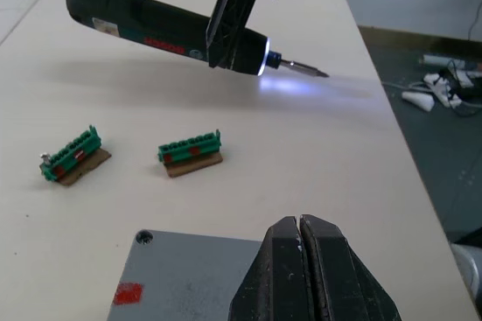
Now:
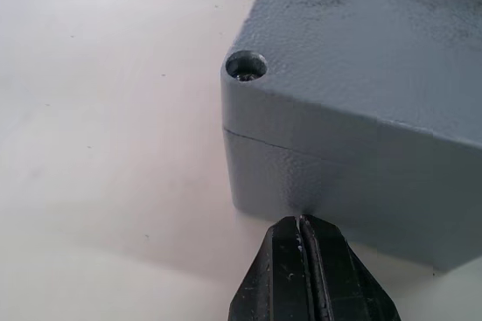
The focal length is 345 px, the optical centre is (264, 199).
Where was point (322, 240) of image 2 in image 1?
on the gripper
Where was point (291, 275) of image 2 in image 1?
on the gripper
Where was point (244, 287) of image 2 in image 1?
on the gripper
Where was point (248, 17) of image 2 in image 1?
out of view
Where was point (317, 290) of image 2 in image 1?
on the gripper
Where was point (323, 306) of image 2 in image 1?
on the gripper
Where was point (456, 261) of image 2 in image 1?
out of view
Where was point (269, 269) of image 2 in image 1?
on the gripper
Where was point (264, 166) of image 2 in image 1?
out of view
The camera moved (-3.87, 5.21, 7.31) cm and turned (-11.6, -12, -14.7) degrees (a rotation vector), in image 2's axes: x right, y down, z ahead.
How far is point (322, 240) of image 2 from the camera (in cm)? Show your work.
Match in image 1: it moves with the camera, so can't triangulate
Depth ≈ 7.8 cm
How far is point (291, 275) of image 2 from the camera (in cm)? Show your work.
Match in image 1: it moves with the camera, so can't triangulate
Depth ≈ 6.7 cm
